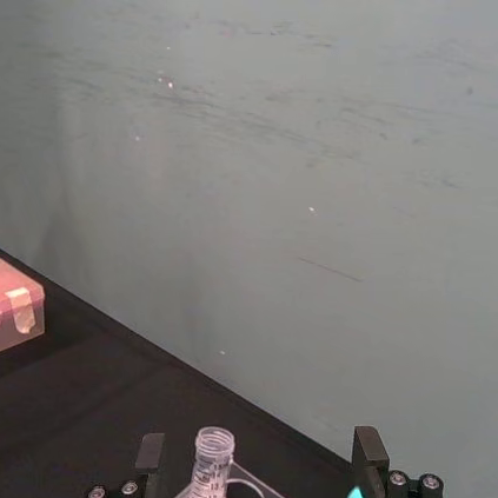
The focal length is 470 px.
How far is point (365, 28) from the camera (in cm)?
58.2
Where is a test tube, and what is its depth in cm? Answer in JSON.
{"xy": [216, 444], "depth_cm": 22.1}
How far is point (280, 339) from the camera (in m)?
0.83
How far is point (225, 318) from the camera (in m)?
0.90
